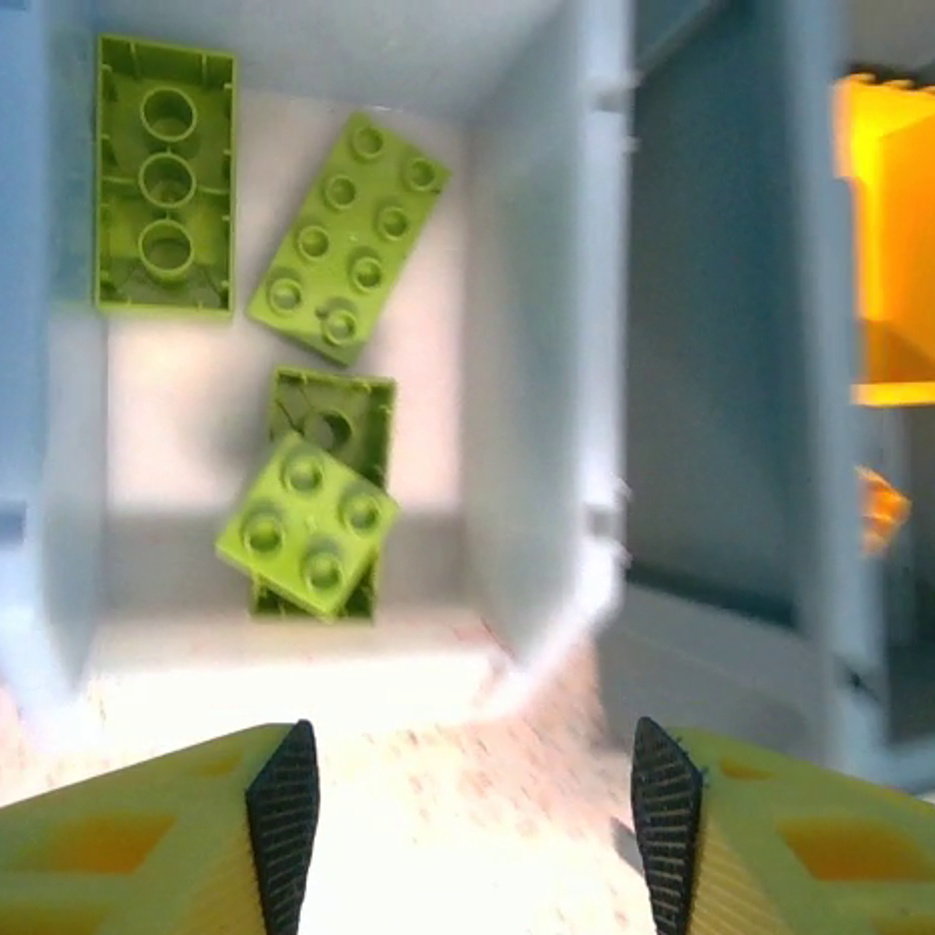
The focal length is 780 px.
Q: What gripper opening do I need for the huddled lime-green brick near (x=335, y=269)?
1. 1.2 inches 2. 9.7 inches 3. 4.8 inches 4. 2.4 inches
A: 1
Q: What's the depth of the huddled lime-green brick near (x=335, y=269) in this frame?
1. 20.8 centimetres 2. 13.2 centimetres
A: 1
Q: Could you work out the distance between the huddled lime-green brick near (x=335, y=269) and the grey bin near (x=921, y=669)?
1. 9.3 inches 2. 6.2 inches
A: 1
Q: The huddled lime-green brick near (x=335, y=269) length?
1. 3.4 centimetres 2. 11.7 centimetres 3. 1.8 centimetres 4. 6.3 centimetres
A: 4
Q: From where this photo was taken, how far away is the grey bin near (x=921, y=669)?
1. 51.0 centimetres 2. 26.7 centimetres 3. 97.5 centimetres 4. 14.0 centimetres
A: 2
